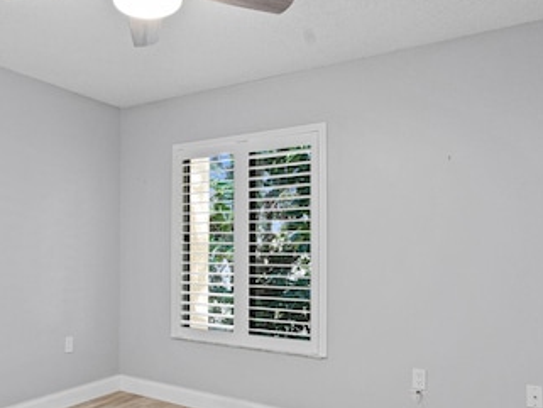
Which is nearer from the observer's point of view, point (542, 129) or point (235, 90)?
point (542, 129)

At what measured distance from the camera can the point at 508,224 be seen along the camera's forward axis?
307cm

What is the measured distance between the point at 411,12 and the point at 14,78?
2.57 metres

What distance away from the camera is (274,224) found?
12.1 ft

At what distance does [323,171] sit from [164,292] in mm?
1616

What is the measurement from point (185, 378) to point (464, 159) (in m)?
2.51

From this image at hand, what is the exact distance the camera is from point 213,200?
3968 millimetres

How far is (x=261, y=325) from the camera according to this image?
3695mm

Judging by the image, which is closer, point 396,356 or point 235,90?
point 396,356

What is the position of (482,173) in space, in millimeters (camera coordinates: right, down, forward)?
(1153, -152, 3167)

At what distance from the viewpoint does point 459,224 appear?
10.5 ft

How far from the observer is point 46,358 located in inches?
140

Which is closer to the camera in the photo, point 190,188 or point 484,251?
point 484,251

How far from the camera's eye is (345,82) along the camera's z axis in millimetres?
3604

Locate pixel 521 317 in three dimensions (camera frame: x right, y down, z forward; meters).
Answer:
(1.32, 0.63, 2.99)

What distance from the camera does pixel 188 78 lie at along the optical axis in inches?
150

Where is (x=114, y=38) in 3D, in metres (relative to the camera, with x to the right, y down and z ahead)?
(-0.93, -0.97, 3.02)

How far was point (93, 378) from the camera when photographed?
3968mm

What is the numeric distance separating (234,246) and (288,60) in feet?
4.36

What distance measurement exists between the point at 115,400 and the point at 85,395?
251 millimetres

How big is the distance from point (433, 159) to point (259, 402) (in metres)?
1.99
